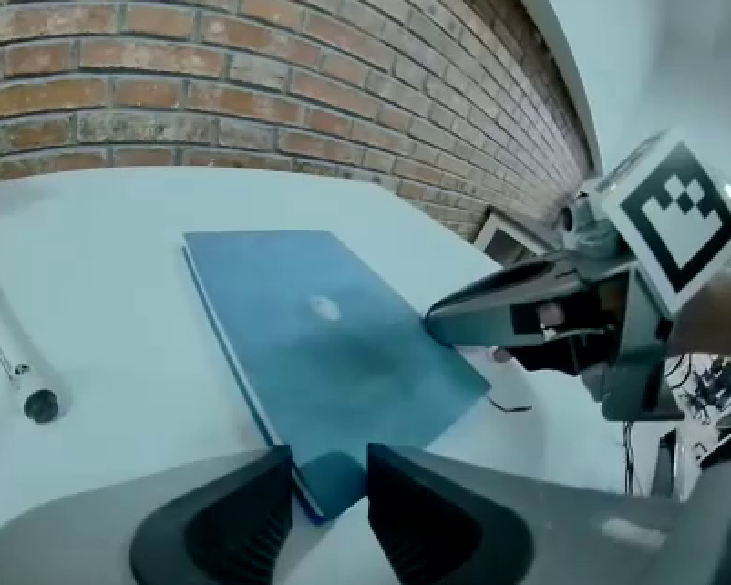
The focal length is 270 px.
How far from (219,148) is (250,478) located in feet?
1.85

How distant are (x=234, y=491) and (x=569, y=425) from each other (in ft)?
0.84

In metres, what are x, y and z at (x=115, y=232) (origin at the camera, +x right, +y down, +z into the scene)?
(-0.205, -0.055, 0.175)

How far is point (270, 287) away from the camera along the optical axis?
157 mm

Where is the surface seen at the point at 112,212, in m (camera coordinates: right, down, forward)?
(-0.236, -0.082, 0.195)

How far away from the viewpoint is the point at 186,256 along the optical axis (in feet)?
0.61

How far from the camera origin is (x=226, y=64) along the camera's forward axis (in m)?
0.37

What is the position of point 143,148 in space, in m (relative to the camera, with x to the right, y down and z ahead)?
(-0.373, -0.259, 0.360)

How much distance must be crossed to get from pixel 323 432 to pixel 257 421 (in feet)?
0.10

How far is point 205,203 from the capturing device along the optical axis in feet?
0.87

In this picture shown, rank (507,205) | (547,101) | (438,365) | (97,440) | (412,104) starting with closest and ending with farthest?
(97,440)
(438,365)
(412,104)
(547,101)
(507,205)

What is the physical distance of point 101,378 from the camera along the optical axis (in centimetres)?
9.3

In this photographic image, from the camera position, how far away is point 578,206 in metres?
0.16

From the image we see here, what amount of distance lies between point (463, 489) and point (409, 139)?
83.6 centimetres

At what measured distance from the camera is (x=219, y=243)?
191mm

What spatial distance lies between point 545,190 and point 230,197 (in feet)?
6.66

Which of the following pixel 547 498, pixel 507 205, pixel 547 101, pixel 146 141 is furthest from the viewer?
pixel 507 205

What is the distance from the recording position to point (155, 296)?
5.73 inches

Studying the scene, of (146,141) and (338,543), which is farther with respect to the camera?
(146,141)

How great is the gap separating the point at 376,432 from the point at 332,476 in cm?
2.9

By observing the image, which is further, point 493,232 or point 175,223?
point 493,232

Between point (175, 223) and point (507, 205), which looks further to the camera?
point (507, 205)

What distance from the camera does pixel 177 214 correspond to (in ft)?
0.76
